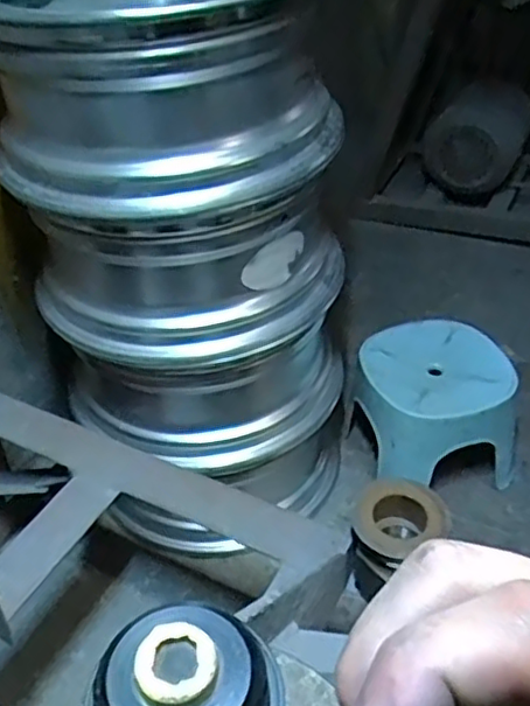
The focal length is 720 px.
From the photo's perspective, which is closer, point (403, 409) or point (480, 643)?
point (480, 643)

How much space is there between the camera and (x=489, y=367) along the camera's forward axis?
110.3cm

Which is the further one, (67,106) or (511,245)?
(511,245)

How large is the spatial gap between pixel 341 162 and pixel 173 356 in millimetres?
865

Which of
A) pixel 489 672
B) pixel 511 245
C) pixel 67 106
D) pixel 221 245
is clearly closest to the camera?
pixel 489 672

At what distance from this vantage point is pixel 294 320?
894mm

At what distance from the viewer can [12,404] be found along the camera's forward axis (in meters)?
0.925

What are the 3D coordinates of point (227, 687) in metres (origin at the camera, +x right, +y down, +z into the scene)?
(-0.012, 0.102, 0.223)

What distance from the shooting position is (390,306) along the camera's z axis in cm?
148.7

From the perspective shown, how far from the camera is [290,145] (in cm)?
77.3

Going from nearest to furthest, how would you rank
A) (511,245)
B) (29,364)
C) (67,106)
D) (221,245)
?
(67,106) → (221,245) → (29,364) → (511,245)

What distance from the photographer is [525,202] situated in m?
1.656

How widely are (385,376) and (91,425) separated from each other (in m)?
0.436

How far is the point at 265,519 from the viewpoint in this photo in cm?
78.0

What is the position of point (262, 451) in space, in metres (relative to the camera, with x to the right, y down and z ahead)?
(-0.004, 0.134, 0.990)

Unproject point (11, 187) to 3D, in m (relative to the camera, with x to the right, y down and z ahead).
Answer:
(-0.279, -0.182, 0.782)

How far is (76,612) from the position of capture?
1039 millimetres

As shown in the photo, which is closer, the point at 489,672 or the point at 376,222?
the point at 489,672

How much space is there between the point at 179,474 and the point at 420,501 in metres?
0.290

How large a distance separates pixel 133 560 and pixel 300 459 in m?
0.306

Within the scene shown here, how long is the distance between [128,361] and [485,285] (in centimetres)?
87.2

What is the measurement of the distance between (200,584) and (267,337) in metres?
0.406

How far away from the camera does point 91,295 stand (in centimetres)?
88.1
